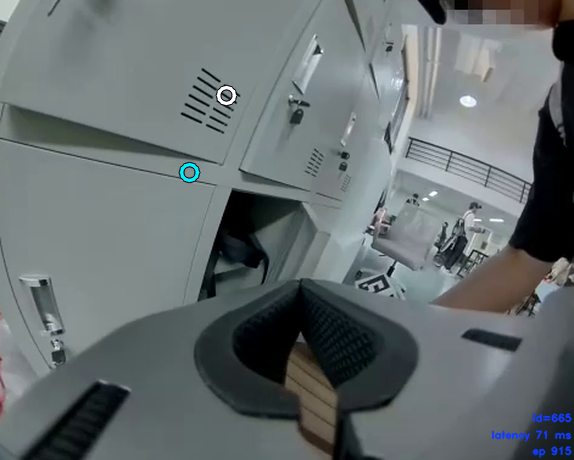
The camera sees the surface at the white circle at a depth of 0.189 m.
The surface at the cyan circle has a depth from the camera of 0.216 m.
